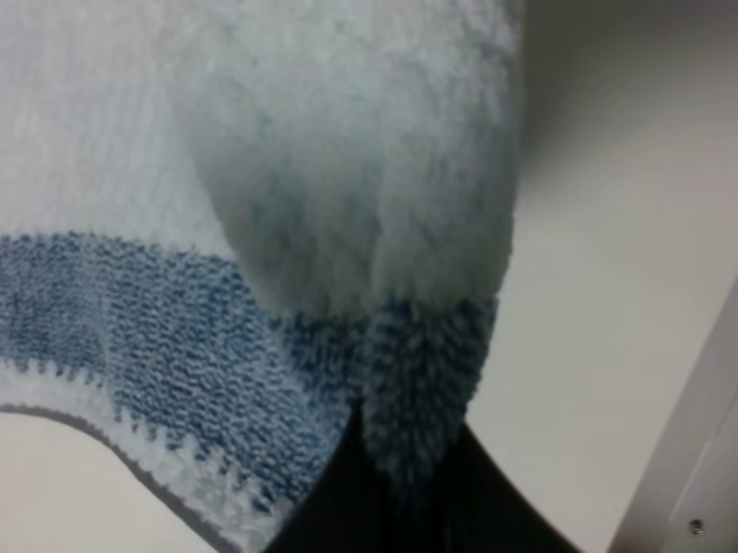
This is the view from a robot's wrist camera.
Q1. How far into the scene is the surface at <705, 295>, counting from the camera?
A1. Around 23.8 centimetres.

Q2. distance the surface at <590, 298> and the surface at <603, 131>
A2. roughly 5.7 centimetres

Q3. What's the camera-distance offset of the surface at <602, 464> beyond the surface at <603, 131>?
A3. Around 3.5 centimetres, I think.

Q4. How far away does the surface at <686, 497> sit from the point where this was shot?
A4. Its depth is about 26.1 centimetres.

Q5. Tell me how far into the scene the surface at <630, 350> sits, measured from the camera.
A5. The surface at <630, 350> sits about 24.7 centimetres away.

